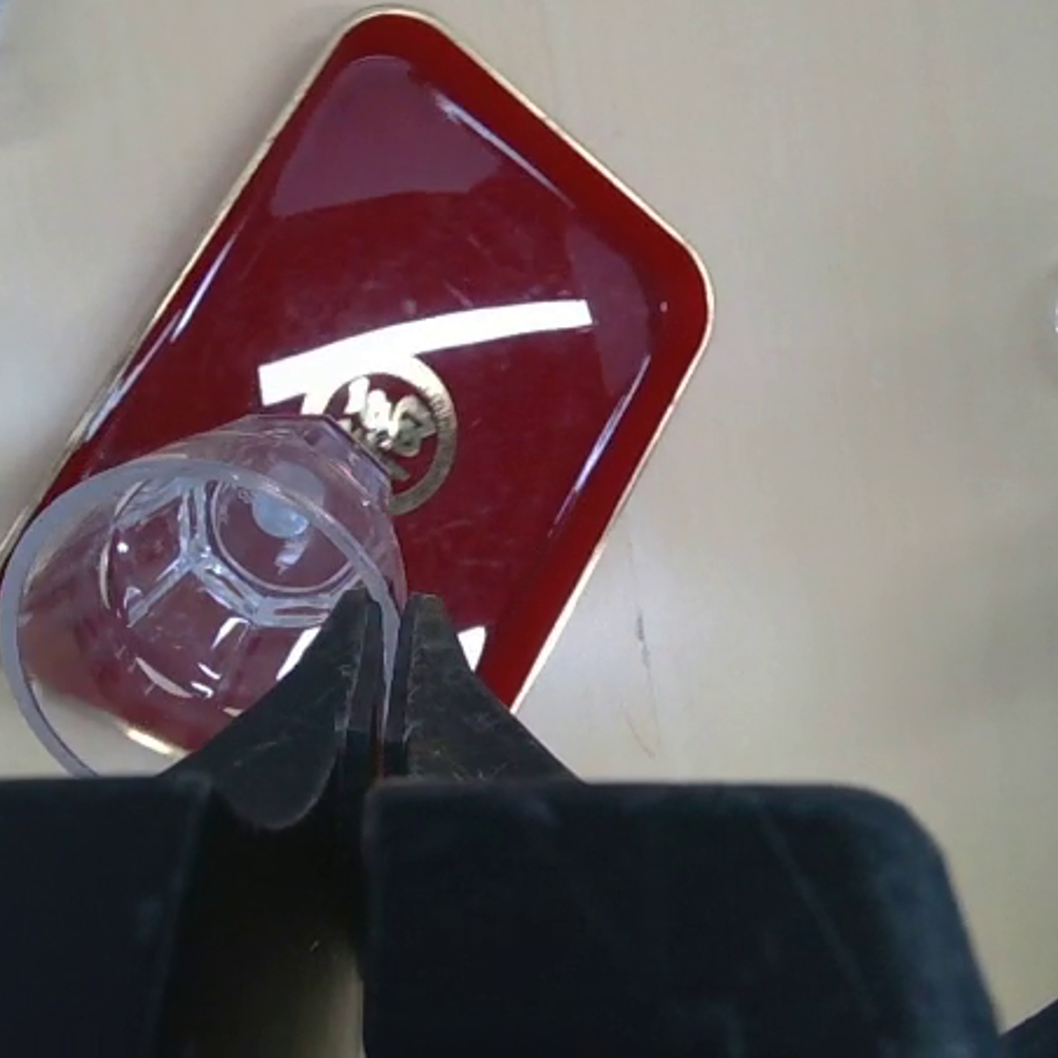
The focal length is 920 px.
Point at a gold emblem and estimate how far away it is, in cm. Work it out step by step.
Pixel: (408, 427)
Endpoints: (354, 375), (443, 476)
Apparent span = sqrt((443 - 354)^2 + (476 - 375)^2) = 135 px
True span: about 4.6 cm
Depth = focal length * true span / apparent span = 920 * 4.6 / 135 = 31.3 cm
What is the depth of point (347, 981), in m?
0.067
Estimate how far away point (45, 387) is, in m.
0.264
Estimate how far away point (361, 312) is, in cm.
29.8
